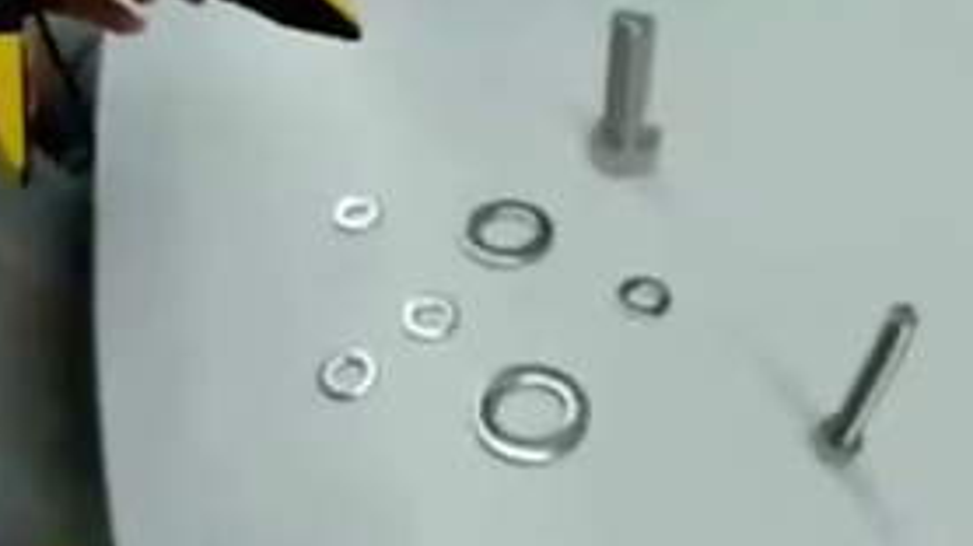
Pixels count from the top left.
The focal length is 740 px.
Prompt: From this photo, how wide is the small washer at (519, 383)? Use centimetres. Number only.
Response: 3.5

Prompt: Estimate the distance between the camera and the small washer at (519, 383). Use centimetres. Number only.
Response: 23.3

